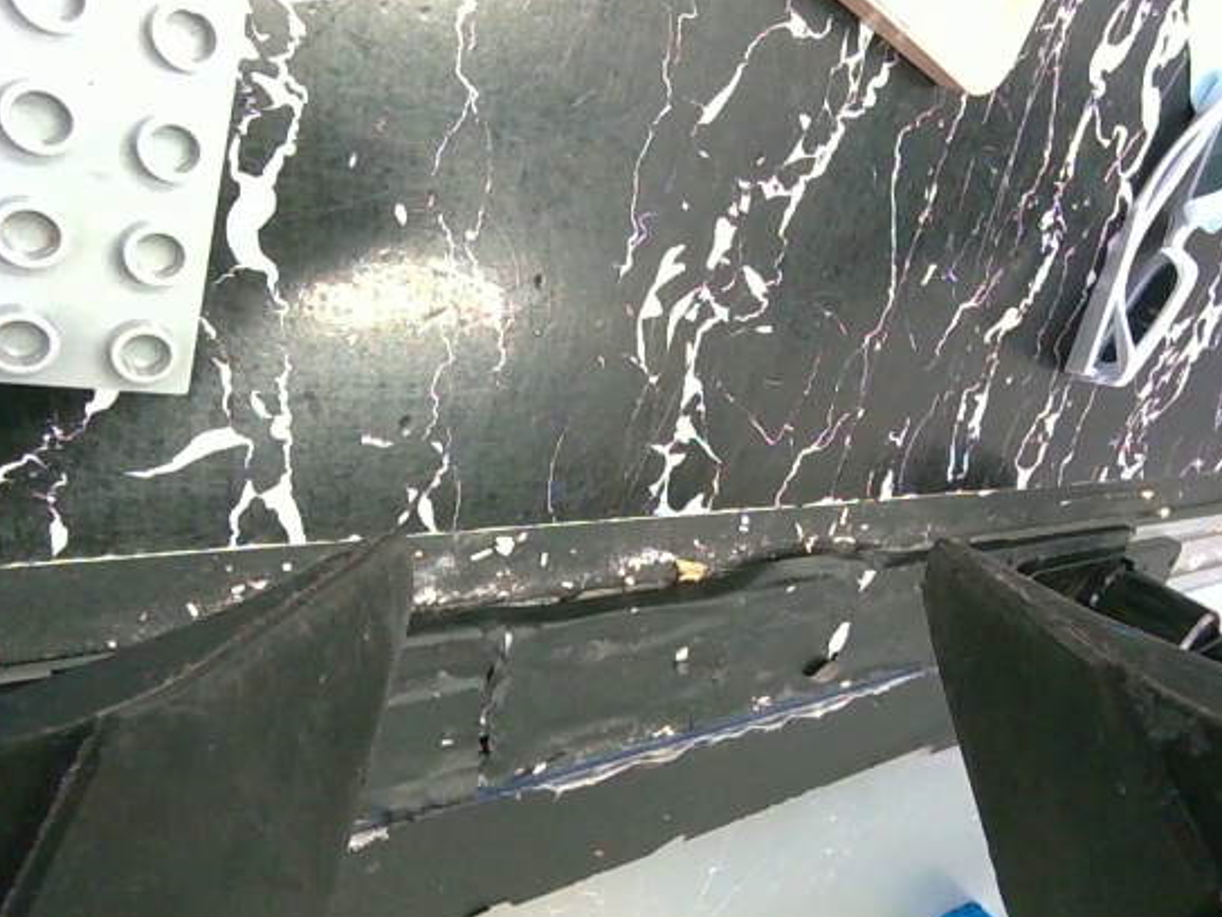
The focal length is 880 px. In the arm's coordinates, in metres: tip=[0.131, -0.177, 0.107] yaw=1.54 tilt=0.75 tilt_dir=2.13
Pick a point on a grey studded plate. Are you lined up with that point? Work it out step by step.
Grey studded plate: pixel (88, 176)
Where the gripper would land if lowered vertically: (433, 382)
Offset right in the picture ≈ -0.063 m
Offset up in the picture ≈ 0.062 m
Picture right, in the arm's axes = (cos(yaw), sin(yaw)) = (cos(1.54), sin(1.54)) = (0.031, 1.000)
Picture up, in the arm's axes = (-sin(yaw), cos(yaw)) = (-1.000, 0.031)
Move = offset right * picture right + offset up * picture up = -0.063 * (0.031, 1.000) + 0.062 * (-1.000, 0.031) = (-0.064, -0.061) m
New position = tip + move = (0.131, -0.177) + (-0.064, -0.061) = (0.067, -0.238) m
Distance to move = sqrt((-0.064)^2 + (-0.061)^2) = 0.088 m
Lined up (within 0.02 m)? 0.088 >= 0.02, so no
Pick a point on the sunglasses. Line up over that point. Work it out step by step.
Sunglasses: pixel (1178, 243)
Where the gripper would land if lowered vertically: (433, 382)
Offset right in the picture ≈ 0.331 m
Offset up in the picture ≈ -0.010 m (measured parallel to the ground, though from here the point appears above the landing spot)
Picture right, in the arm's axes = (cos(yaw), sin(yaw)) = (cos(1.54), sin(1.54)) = (0.031, 1.000)
Picture up, in the arm's axes = (-sin(yaw), cos(yaw)) = (-1.000, 0.031)
Move = offset right * picture right + offset up * picture up = 0.331 * (0.031, 1.000) + (-0.010) * (-1.000, 0.031) = (0.020, 0.331) m
New position = tip + move = (0.131, -0.177) + (0.020, 0.331) = (0.151, 0.154) m
Distance to move = sqrt(0.020^2 + 0.331^2) = 0.332 m
Already lined up (within 0.02 m)? 0.332 >= 0.02, so no
